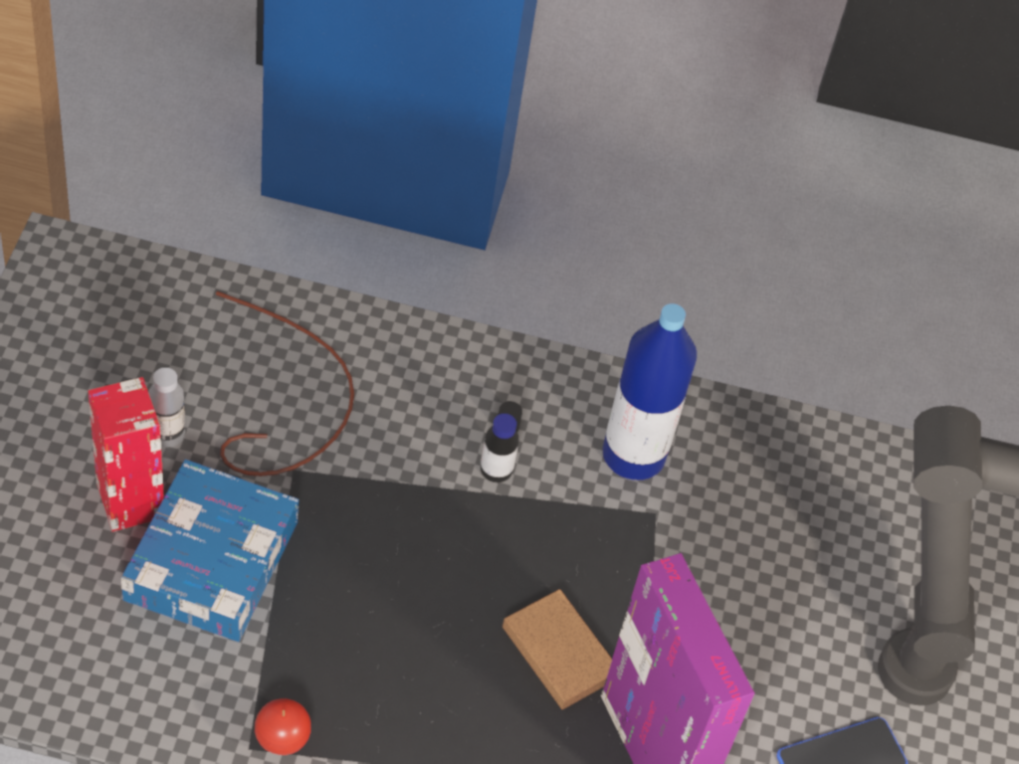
How far away from the viewer does the box seen at (675,673) sit, in meters? Round it. 2.4 m.
How far away from the viewer does the bottle seen at (500,449) sit, in meters? Round it. 2.7 m.
How far away from the viewer does point (628,634) sit, in meters? Round it. 2.5 m.
How far away from the viewer does point (507,630) sit, in meters? Round it. 2.7 m.
How far away from the viewer does point (581,642) sit, in meters? Round it. 2.6 m.
How far away from the viewer does point (142,388) sit, in meters? Round it. 2.6 m.
How far is point (581,642) away from the bottle seen at (500,449), in meters? Round it. 0.3 m.
